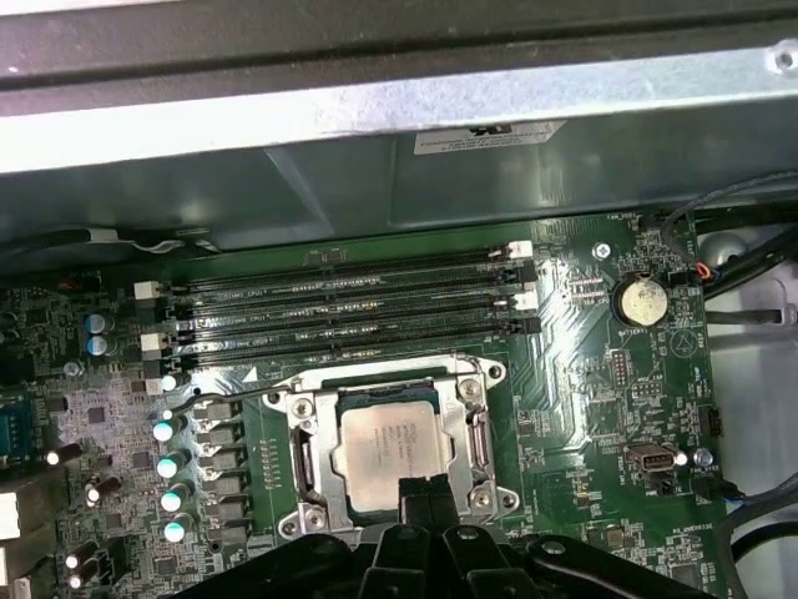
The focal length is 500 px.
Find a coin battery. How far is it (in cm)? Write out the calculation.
Position in the image: (642, 301)
Edge pixels: (619, 283), (660, 319)
Size in pixels = √((660 - 619)² + (319 - 283)²) = 55 px
True size ≈ 2.3 cm
Depth = focal length × true size / size in pixels = 500 × 2.3 / 55 = 20.9 cm
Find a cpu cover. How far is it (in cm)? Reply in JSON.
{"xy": [303, 457], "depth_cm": 20.5}
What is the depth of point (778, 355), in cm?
23.1
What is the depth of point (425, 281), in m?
0.209
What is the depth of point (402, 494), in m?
0.146
